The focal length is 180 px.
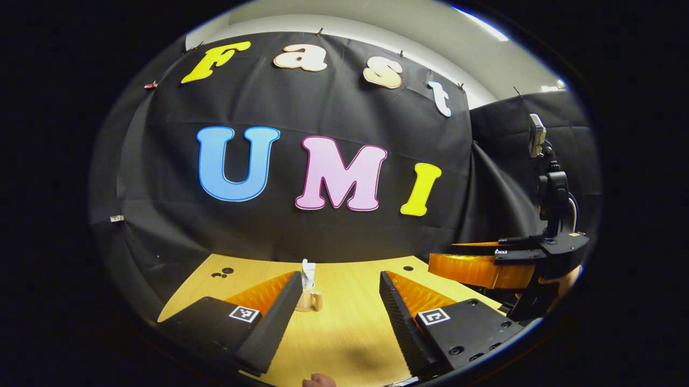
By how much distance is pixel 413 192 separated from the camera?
802 mm

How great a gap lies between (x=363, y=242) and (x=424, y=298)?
73.0 centimetres

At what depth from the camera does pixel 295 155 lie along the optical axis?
59.7 cm

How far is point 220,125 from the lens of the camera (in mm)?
467

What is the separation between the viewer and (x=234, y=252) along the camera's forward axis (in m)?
0.643

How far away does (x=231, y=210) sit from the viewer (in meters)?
0.577

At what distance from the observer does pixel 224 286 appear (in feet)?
1.444

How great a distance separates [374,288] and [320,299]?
0.278 meters

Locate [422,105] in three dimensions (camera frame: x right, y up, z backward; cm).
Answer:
(39.5, 52.5, -69.0)

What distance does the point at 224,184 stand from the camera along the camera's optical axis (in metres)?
0.528

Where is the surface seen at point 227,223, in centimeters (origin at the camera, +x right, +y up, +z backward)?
(-48.4, -12.4, -59.0)

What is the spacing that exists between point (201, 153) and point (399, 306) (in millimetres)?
733

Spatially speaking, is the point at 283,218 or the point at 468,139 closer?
the point at 283,218

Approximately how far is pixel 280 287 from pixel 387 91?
2.824ft

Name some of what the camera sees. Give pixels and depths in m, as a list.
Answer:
- cup (308, 300): 0.442 m

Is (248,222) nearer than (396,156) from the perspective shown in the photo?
Yes

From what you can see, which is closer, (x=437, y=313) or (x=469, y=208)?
(x=437, y=313)

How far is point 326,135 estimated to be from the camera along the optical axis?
0.622m
